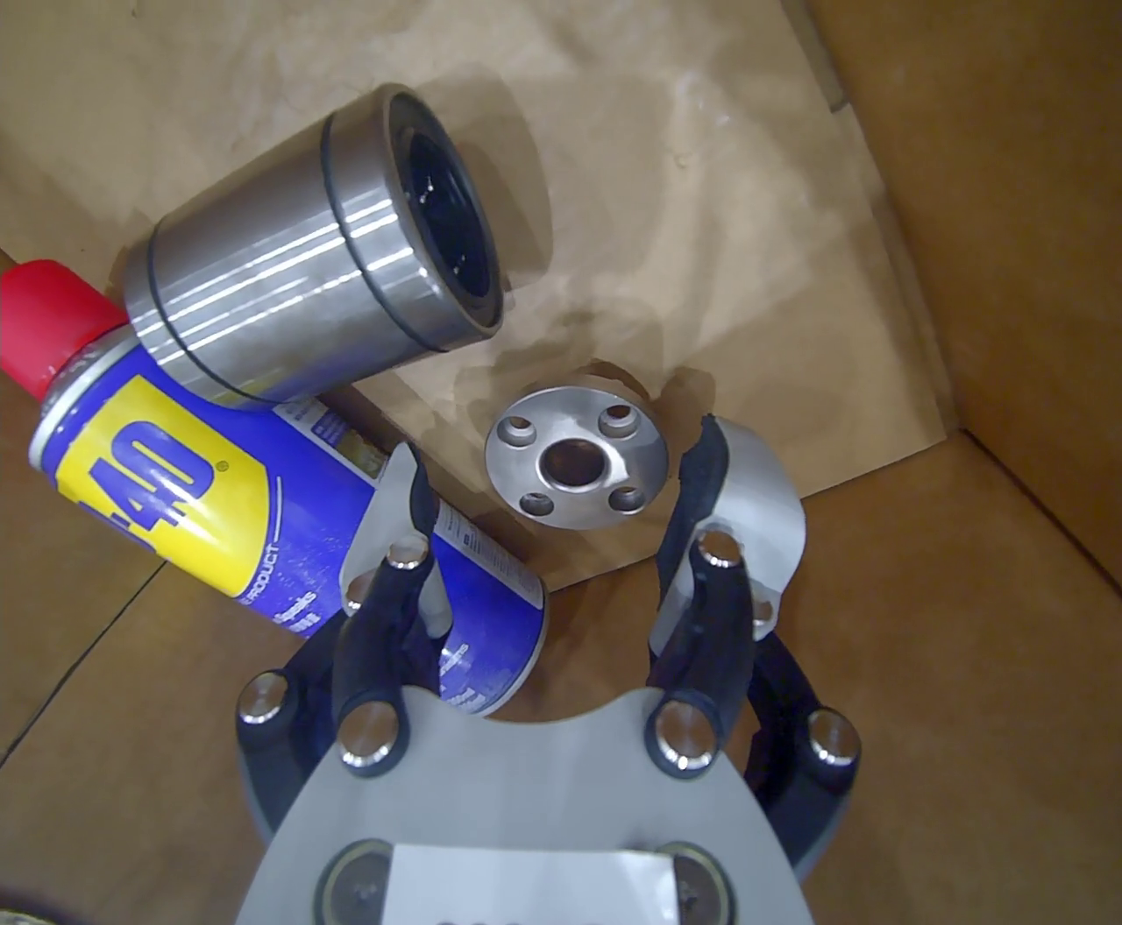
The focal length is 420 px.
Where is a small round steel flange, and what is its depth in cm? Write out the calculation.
Location: (575, 457)
Edge pixels: (500, 495), (652, 419)
Apparent size = √((652 − 500)² + (495 − 419)²) = 170 px
Real size ≈ 5.5 cm
Depth = focal length × real size ÷ apparent size = 420 × 5.5 ÷ 170 = 13.6 cm
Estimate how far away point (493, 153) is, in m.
0.104
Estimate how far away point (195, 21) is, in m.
0.092
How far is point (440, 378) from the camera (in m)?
0.144
